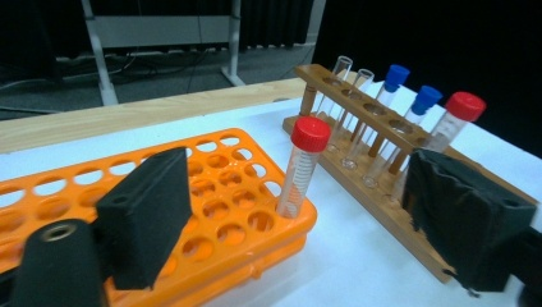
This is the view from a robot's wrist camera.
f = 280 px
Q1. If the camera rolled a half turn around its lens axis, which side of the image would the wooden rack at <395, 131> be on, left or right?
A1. left

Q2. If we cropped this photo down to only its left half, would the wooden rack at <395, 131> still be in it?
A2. no

